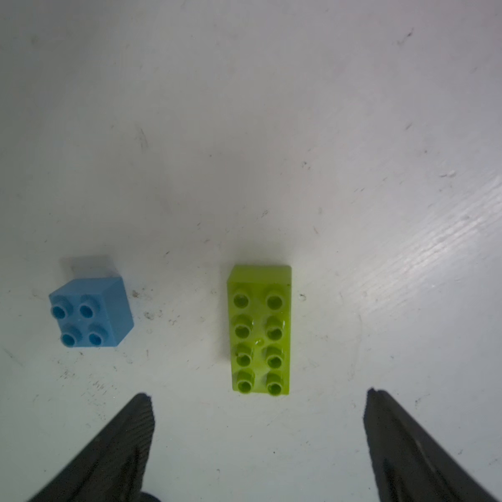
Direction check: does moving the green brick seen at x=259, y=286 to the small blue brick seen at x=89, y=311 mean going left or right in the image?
left

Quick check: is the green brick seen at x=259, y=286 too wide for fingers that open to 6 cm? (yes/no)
no

